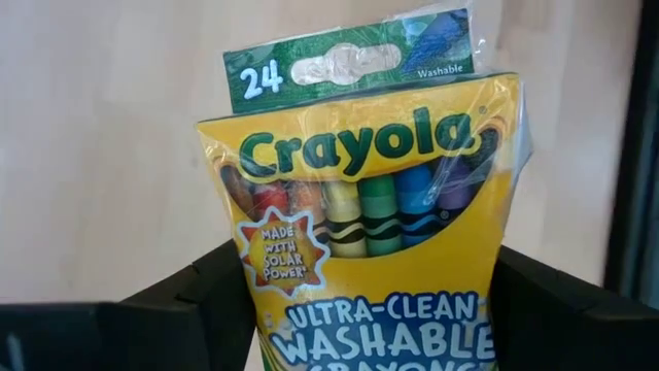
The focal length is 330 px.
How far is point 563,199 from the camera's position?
0.22 metres

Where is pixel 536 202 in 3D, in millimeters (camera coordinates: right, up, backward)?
(133, -9, -216)

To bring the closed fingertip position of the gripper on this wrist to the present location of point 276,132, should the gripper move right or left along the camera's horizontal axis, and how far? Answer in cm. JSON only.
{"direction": "left", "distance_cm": 2.2}

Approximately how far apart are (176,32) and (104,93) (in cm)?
5.7

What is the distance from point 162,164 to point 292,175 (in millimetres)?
162

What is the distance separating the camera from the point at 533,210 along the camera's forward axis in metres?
0.21

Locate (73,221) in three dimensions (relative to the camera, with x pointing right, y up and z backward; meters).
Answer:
(-0.155, -0.019, -0.197)

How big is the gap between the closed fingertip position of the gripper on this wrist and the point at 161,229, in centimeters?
14.5

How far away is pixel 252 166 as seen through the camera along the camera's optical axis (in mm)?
72

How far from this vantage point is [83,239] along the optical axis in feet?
0.65

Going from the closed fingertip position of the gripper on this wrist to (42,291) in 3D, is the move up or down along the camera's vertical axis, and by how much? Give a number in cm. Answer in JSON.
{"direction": "down", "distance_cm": 4.2}

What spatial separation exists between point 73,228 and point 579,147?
0.32m

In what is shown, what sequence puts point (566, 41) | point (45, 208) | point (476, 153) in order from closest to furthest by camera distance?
1. point (476, 153)
2. point (45, 208)
3. point (566, 41)

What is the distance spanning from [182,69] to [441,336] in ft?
0.67

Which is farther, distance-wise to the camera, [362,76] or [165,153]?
[165,153]

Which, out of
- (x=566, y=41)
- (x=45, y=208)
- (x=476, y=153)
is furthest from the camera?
(x=566, y=41)

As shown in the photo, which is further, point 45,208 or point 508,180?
point 45,208

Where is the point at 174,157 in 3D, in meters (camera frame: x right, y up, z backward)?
(-0.096, 0.019, -0.201)

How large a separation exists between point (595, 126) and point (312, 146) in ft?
0.77

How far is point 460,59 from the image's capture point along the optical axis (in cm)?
8.1

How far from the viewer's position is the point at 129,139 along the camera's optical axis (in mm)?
200

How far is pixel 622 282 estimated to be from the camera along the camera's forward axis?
0.22m

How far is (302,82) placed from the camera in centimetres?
8.6

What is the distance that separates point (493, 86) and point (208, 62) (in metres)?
0.18

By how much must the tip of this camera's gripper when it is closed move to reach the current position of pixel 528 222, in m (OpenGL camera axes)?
(0.117, -0.003, -0.105)

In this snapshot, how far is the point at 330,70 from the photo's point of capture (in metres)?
0.09
